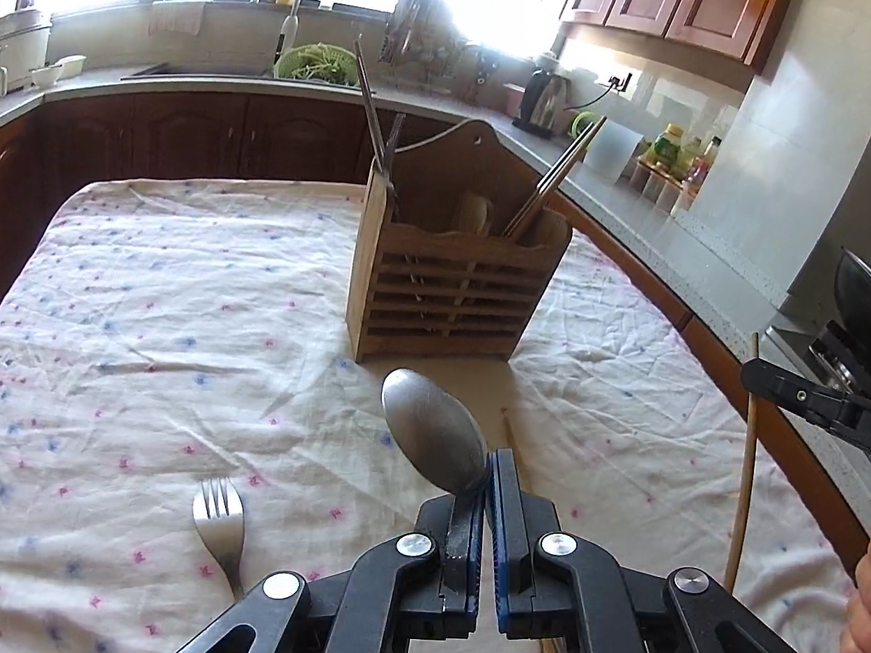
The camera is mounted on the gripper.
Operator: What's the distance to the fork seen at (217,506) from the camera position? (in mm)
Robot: The depth is 186mm.
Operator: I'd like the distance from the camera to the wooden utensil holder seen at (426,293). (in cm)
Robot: It's roughly 30.2cm from the lens.
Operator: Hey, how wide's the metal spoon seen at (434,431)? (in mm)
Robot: I'd say 20mm.
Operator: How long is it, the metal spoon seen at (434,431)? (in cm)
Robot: Probably 3.6cm.
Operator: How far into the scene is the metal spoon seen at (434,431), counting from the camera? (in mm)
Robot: It's about 100mm away.
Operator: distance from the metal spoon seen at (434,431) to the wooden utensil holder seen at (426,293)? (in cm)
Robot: About 21.2cm apart.
